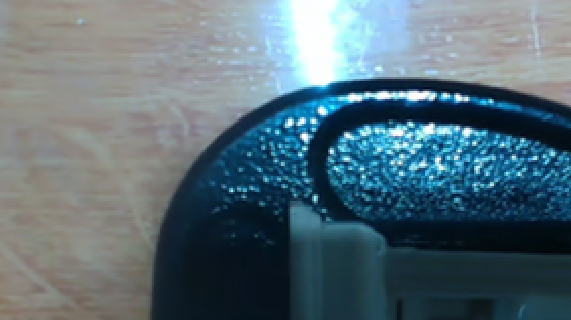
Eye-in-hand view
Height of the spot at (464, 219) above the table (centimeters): 1.8
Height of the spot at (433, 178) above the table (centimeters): 1.7
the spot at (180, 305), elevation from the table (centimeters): 1.5
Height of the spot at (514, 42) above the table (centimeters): 0.0
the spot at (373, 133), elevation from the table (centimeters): 1.7
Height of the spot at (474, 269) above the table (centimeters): 2.8
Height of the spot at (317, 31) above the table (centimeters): 0.0
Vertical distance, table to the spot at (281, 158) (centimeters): 1.6
